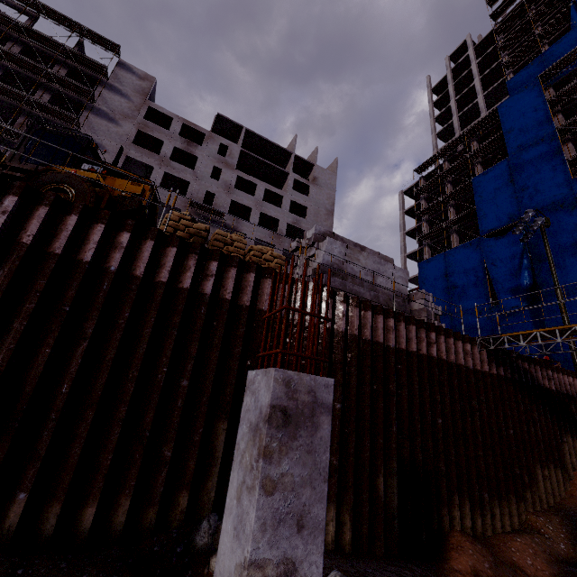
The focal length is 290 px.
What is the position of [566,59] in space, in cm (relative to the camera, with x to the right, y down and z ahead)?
(2793, -2304, 2897)

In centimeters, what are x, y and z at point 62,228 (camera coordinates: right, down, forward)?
(-460, -122, 587)

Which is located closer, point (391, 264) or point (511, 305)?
point (391, 264)

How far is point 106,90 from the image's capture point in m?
32.6

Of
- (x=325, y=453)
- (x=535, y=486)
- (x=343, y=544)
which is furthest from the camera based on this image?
(x=535, y=486)

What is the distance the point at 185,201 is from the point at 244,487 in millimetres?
35033

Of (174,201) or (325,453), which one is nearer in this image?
(325,453)

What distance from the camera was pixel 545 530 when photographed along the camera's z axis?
9.30m

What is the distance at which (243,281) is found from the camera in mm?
7500

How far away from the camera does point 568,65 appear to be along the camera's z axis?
96.5 feet

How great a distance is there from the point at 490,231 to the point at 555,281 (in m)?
13.1

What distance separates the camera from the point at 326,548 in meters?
6.49

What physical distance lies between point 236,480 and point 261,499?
1.44ft

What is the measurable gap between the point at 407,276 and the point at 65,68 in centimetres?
4179

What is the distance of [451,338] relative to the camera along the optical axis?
35.1 feet

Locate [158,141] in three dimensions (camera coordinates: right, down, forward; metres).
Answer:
(-15.80, -17.77, 35.00)

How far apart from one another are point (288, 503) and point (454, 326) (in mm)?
33776

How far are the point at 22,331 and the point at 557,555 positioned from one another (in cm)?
1479

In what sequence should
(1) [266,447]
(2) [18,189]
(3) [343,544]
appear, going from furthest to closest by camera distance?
(3) [343,544] → (2) [18,189] → (1) [266,447]

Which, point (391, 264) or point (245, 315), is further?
point (391, 264)

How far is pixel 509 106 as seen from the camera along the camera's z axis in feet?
106

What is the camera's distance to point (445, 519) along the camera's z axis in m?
8.22

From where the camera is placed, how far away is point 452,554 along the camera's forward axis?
296 inches
